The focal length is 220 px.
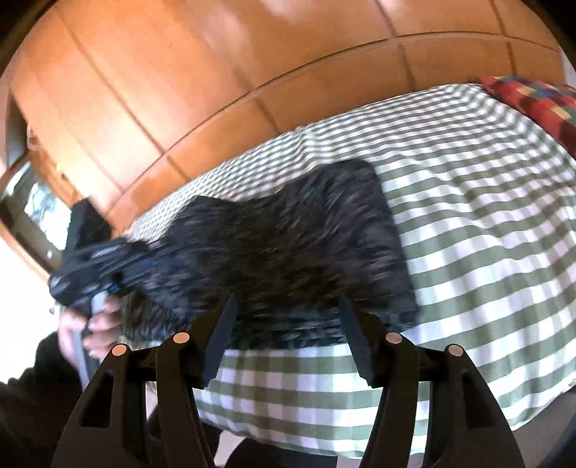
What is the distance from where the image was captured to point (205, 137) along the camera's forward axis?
60.6 cm

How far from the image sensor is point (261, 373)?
165mm

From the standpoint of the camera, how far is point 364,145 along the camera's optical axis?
12.38 inches

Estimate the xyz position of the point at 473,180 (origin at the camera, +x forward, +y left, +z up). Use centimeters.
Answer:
(17.9, -20.9, 6.9)

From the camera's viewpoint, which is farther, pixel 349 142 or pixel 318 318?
pixel 349 142

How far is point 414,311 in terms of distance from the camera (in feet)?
0.428

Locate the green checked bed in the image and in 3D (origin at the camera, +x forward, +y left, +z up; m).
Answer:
[468, 202], at (0.172, -0.186, 0.041)

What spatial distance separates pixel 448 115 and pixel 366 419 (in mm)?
441

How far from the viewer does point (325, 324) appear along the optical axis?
0.517 feet

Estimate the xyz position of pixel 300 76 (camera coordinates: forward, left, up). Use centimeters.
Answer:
(44.5, -3.1, 41.4)

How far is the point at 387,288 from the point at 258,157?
0.434m

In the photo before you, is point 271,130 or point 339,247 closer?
point 339,247

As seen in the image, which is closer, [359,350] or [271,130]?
[359,350]

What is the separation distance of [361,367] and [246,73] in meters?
0.615

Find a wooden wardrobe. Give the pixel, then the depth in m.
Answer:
[251,53], 0.390 m

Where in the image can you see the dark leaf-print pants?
(295,259)

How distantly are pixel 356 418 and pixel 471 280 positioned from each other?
0.428ft

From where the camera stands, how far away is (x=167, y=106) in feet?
1.680

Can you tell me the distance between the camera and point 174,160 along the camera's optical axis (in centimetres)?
67.7

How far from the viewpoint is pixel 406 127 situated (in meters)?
0.301
